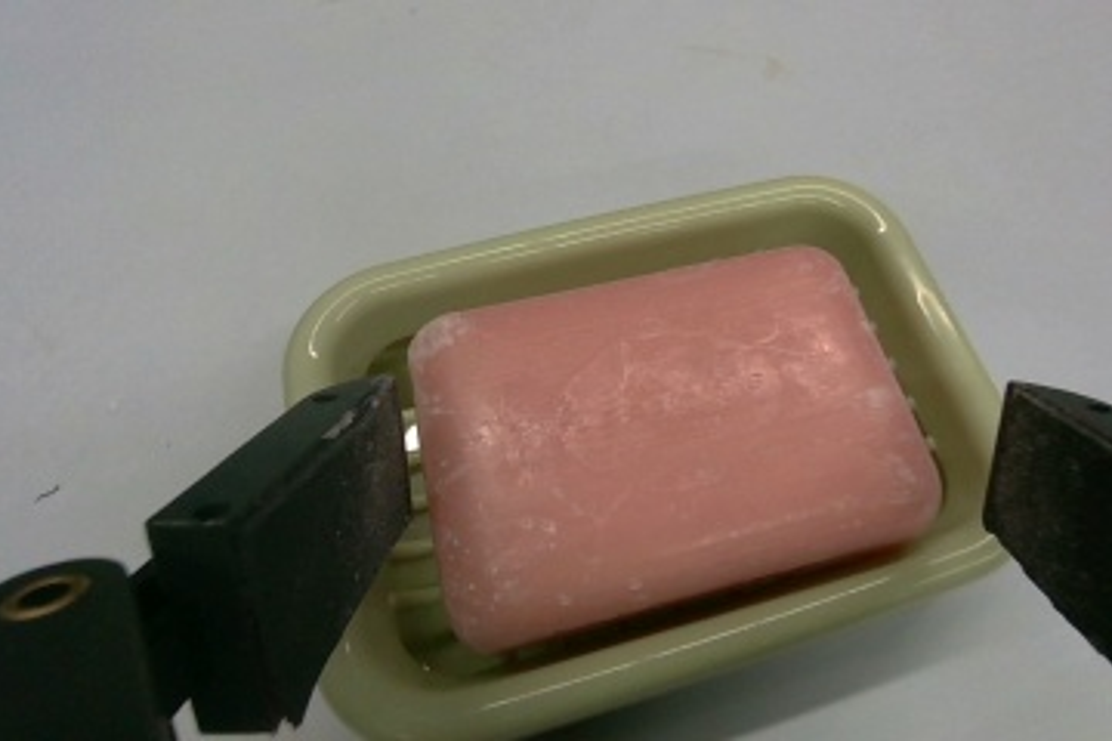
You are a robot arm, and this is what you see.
1. What's the pink soap bar's width? Give it in cm.
5
2. Next: overall length of the pink soap bar. Give it in cm.
7
